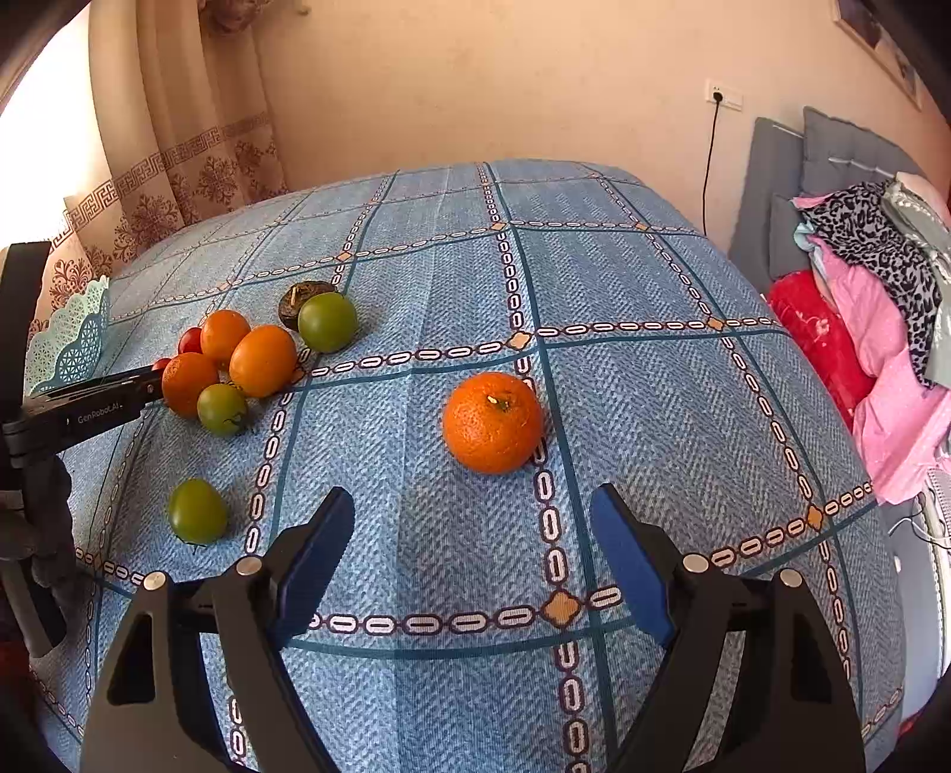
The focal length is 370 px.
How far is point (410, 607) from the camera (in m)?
0.111
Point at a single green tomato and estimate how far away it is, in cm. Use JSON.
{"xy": [198, 512], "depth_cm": 11.7}
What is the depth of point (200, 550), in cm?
12.5
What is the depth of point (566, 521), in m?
0.127
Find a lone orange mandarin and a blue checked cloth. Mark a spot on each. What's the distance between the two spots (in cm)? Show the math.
Lone orange mandarin: pixel (492, 423), depth ≈ 12.8 cm
Blue checked cloth: pixel (654, 417), depth ≈ 15.0 cm
Offset across the image ≈ 7.5 cm
Depth offset = 15.0 − 12.8 = 2.2 cm
Distance = √(offset across the image² + depth offset²) = √(7.5² + 2.2²) = 7.8 cm
